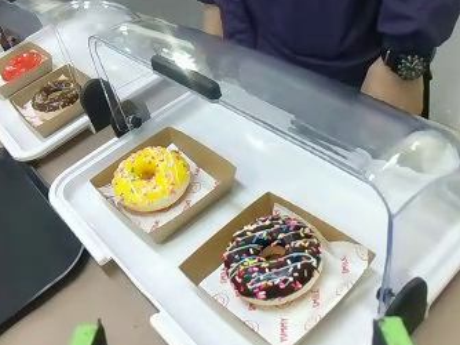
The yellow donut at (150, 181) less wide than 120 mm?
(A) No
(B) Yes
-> (B)
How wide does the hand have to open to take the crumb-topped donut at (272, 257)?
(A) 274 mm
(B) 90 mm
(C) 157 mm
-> (B)
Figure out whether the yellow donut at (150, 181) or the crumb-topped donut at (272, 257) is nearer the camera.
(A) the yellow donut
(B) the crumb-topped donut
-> (B)
